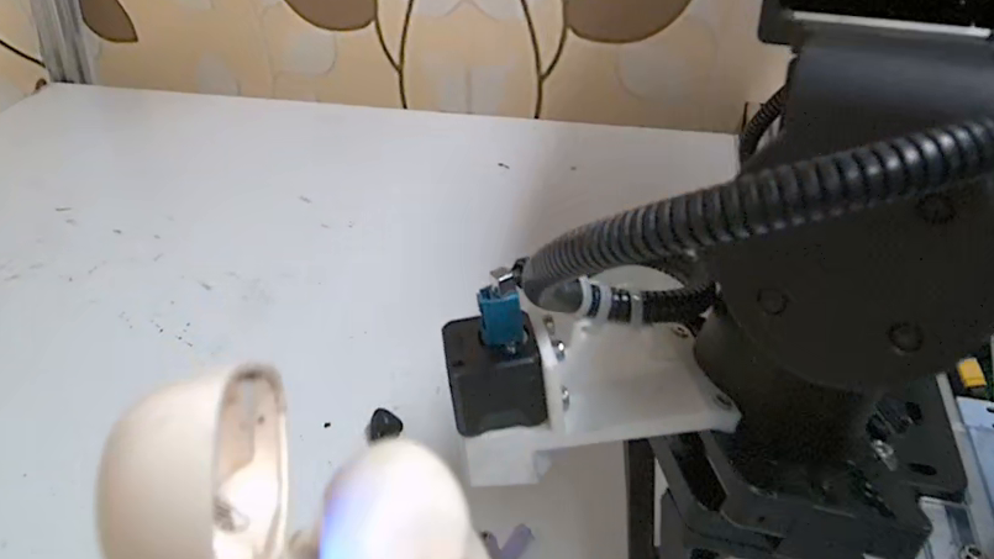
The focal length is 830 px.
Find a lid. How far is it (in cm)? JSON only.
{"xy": [198, 469], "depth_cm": 7.3}
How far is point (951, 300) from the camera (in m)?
0.173
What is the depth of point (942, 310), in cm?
17.4
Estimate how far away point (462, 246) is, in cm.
56.7
